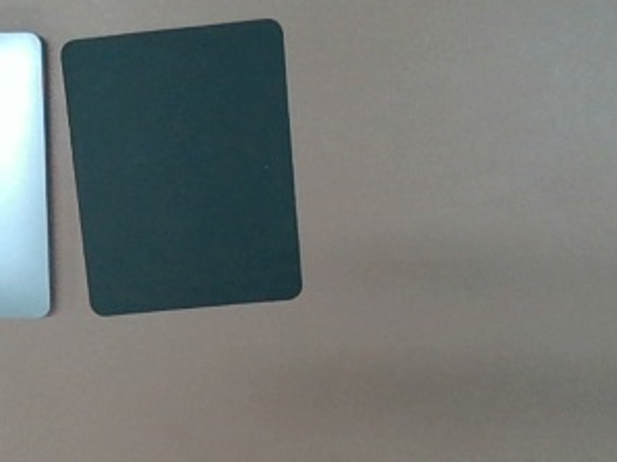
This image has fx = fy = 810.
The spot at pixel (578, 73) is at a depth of 63 cm.
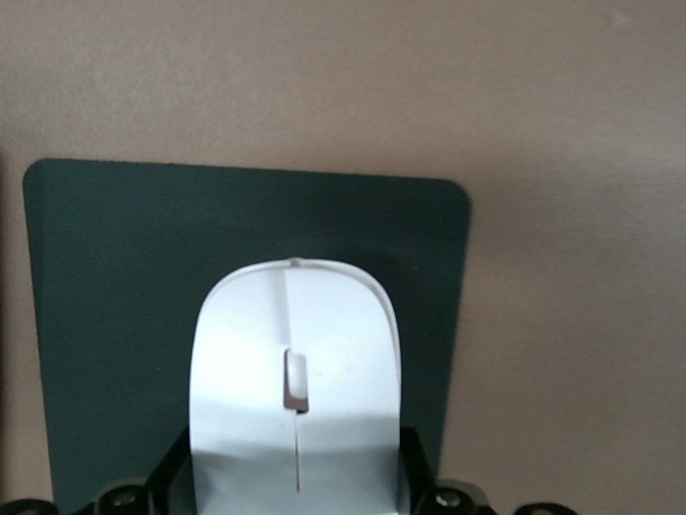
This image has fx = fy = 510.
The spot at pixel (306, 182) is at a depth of 18 cm.
